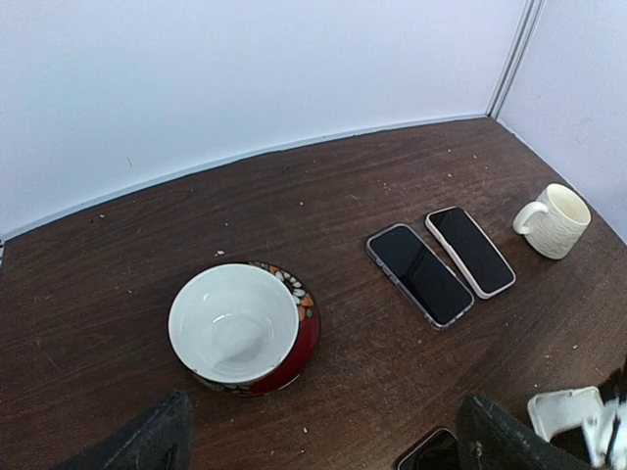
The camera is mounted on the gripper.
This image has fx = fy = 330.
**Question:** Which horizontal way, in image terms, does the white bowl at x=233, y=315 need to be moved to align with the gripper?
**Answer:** Right.

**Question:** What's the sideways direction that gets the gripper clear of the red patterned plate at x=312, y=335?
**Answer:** Right.

